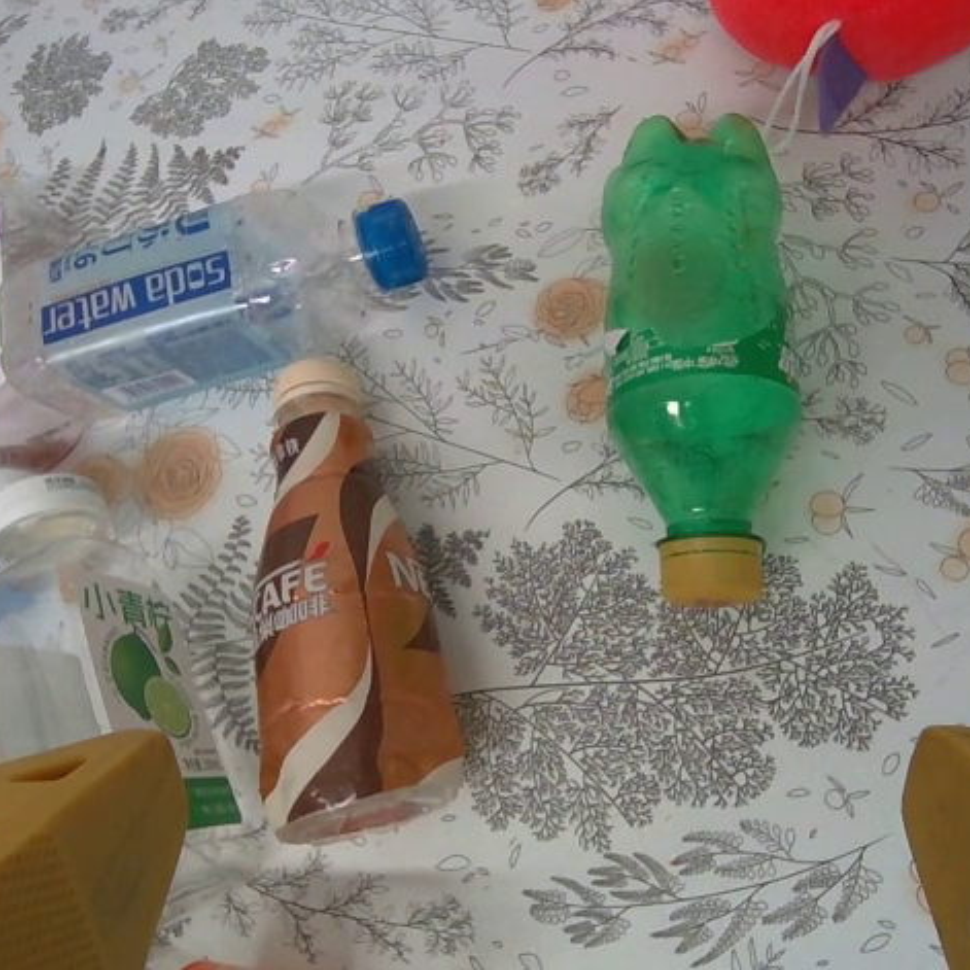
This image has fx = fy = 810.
Input: What side-to-side motion aligns the claw with the brown coffee bottle at (342, 641)?
[A] 58 mm to the right
[B] 58 mm to the left
Output: [B] 58 mm to the left
Input: How far must the jaws travel forward to reach the level of the brown coffee bottle at (342, 641)?
[A] 121 mm
[B] 233 mm
Output: [A] 121 mm
